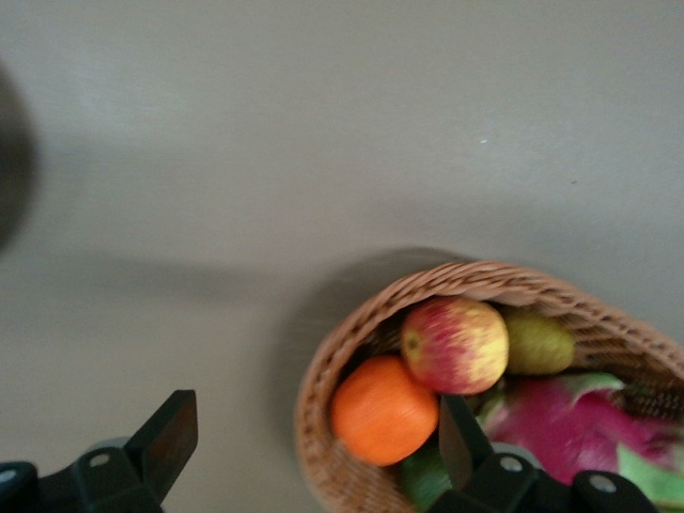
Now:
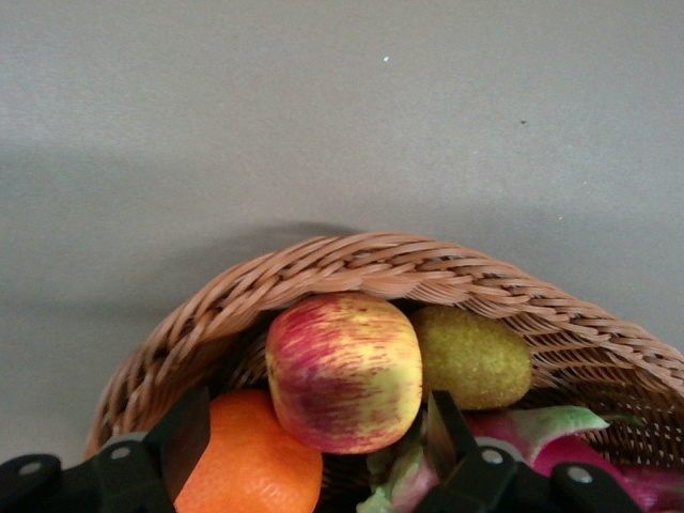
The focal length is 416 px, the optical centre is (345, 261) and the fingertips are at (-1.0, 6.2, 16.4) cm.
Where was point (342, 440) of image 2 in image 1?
[458, 385]
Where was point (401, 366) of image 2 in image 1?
[497, 341]
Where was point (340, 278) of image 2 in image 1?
[457, 288]
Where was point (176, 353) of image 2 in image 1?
[367, 328]
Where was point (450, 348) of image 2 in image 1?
[522, 334]
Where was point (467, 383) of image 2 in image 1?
[533, 356]
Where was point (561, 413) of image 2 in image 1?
[593, 378]
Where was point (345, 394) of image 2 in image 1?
[463, 357]
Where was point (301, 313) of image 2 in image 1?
[435, 308]
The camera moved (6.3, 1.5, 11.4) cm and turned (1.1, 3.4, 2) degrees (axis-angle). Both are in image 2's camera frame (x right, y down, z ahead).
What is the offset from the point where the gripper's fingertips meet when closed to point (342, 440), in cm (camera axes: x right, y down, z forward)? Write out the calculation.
Match in image 1: (458, 385)
Lens distortion: small
Corrected for the turn = (458, 385) rotated by (-1.1, -3.4, -2) degrees = (437, 388)
Disparity in x = 437 − 342 = 95 px
Pixels from centre = 437 − 345 = 92 px
Depth = (focal length × move right − pixels from centre × move ahead) / disparity = (416 × 6.3 − 92 × 11.4) / 95 = (2620.8 − 1048.8) / 95 = 1572 / 95 = 16.5 cm
Right of the camera = (x − centre x) × depth / focal length = (342 − 345) × 16.5 / 416 = -0.1 cm
Down from the camera = (y − centre y) × depth / focal length = (440 − 261) × 16.5 / 416 = 7.1 cm
Offset = (right, down, depth) − fingertips = (-0.1, 7.1, 16.5) − (-1.0, 6.2, 16.4) = (0.9, 0.9, 0.1) cm
Between the fingers? yes
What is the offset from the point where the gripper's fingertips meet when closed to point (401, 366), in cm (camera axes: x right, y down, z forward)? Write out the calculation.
Match in image 1: (497, 341)
Lens distortion: small
Corrected for the turn = (497, 341) rotated by (-1.1, -3.4, -2) degrees = (473, 343)
Disparity in x = 473 − 401 = 72 px
Pixels from centre = 473 − 345 = 128 px
Depth = (focal length × move right − pixels from centre × move ahead) / disparity = (416 × 6.3 − 128 × 11.4) / 72 = (2620.8 − 1459.2) / 72 = 1161.6 / 72 = 16.1 cm
Right of the camera = (x − centre x) × depth / focal length = (401 − 345) × 16.1 / 416 = 2.2 cm
Down from the camera = (y − centre y) × depth / focal length = (366 − 261) × 16.1 / 416 = 4.1 cm
Offset = (right, down, depth) − fingertips = (2.2, 4.1, 16.1) − (-1.0, 6.2, 16.4) = (3.2, -2.1, -0.3) cm
Between the fingers? no
